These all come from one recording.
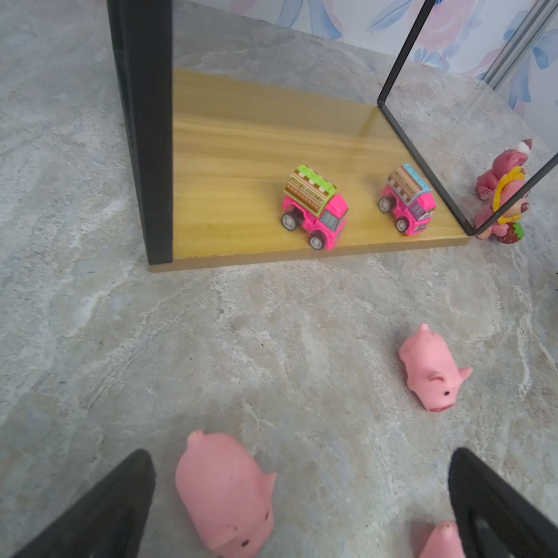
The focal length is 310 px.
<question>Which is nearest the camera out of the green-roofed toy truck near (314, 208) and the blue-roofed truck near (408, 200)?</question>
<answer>The green-roofed toy truck</answer>
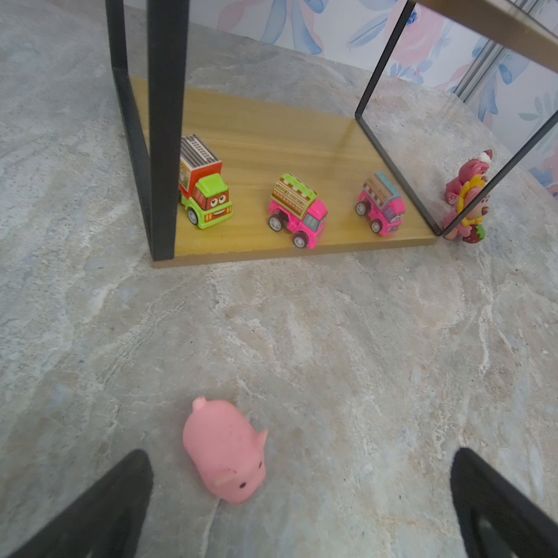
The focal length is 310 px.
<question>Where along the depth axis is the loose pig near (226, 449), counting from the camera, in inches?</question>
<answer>5.7 inches</answer>
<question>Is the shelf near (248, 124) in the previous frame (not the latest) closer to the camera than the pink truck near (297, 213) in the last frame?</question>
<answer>No</answer>
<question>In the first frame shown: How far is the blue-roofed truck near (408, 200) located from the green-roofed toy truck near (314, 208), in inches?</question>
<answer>3.7 inches</answer>
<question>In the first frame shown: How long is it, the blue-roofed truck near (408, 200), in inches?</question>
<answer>2.0 inches</answer>
